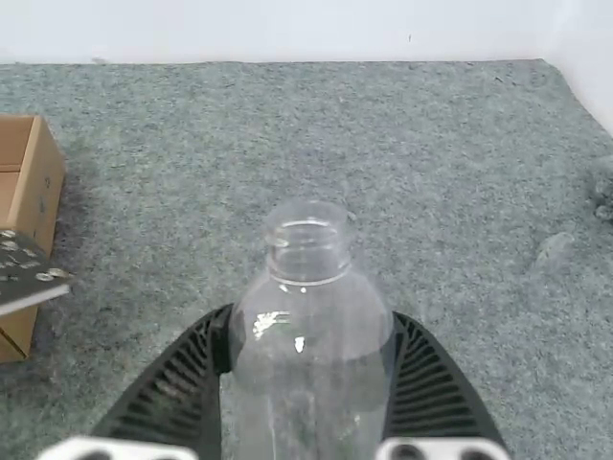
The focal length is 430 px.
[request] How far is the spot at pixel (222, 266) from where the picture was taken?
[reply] 30.5 cm.
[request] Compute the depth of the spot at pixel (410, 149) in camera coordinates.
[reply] 41.9 cm.
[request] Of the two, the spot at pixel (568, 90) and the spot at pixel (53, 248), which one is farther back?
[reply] The spot at pixel (568, 90).
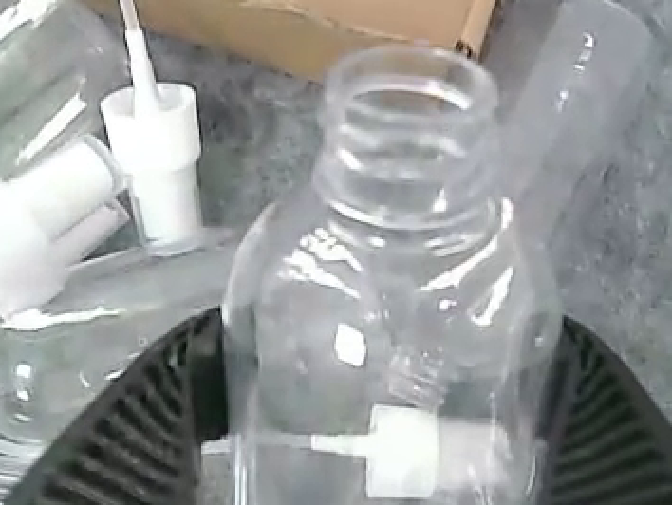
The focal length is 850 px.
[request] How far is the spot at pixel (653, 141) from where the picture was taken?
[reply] 24.3 cm.
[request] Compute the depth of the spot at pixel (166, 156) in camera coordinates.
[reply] 21.7 cm.
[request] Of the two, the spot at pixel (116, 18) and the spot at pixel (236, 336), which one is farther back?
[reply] The spot at pixel (116, 18).
